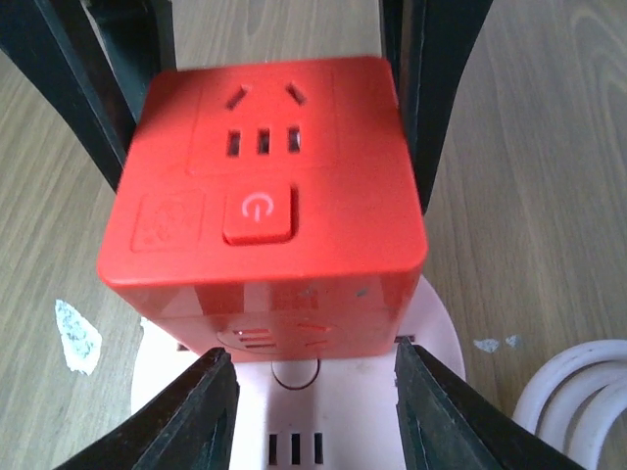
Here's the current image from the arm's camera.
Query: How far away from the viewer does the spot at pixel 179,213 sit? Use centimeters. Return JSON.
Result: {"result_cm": 7.1}
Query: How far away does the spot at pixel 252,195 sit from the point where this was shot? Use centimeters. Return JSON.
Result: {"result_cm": 7.0}
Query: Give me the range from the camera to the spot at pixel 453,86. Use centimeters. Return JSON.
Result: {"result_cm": 7.3}
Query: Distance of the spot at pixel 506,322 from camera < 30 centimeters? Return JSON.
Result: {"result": true}
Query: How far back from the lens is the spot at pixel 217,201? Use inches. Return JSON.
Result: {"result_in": 2.8}
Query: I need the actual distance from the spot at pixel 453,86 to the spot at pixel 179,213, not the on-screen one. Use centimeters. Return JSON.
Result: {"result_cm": 5.7}
